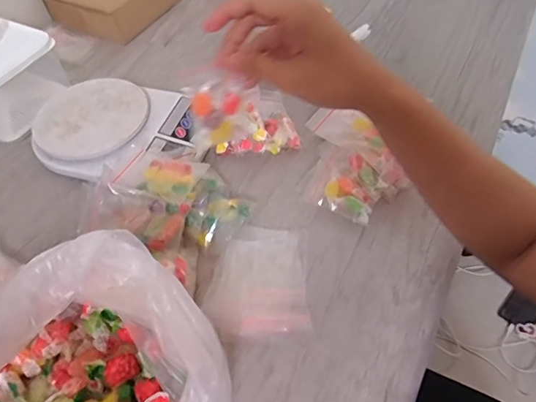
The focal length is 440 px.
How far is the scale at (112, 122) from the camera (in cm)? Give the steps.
Opposite edges: (34, 154), (189, 101)
Physical span ≈ 19.6 cm
Span in the image = sqrt((189 - 34)^2 + (154 - 101)^2) = 164 px
Distance from the camera = focal length * physical span / span in the image = 440 * 19.6 / 164 = 52.6 cm
